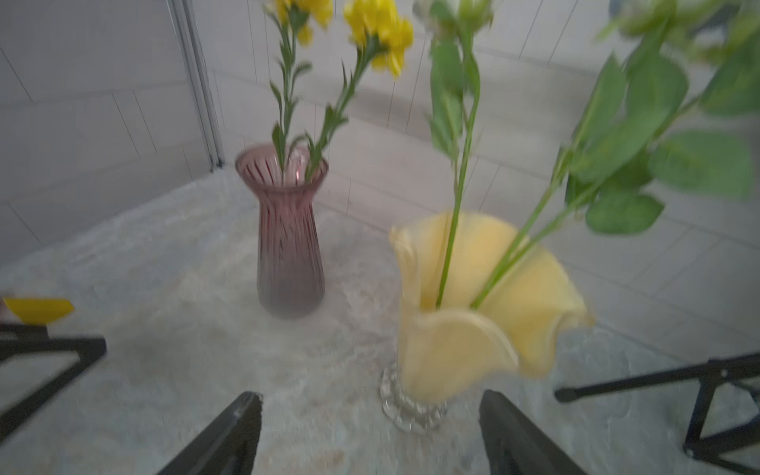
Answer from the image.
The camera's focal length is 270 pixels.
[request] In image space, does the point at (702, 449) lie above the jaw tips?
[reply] no
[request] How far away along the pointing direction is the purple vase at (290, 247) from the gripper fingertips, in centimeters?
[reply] 25.7
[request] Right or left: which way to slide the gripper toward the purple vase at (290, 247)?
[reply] left
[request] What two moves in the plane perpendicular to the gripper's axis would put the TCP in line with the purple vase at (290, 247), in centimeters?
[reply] left 11.2, down 7.5
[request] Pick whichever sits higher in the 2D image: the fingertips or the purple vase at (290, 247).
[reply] the purple vase at (290, 247)
